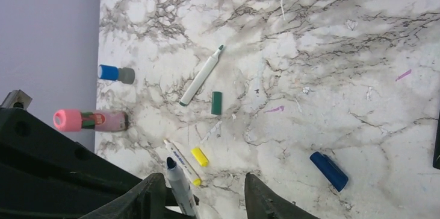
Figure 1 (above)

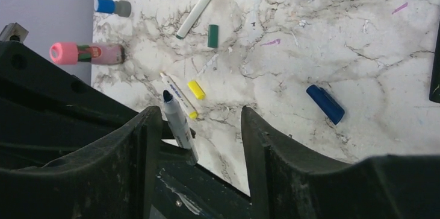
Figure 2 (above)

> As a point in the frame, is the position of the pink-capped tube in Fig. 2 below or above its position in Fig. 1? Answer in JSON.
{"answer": "above"}
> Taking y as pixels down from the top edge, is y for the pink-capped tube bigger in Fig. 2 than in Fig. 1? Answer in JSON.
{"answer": "no"}
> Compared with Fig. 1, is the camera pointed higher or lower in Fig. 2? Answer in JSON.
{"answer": "lower"}
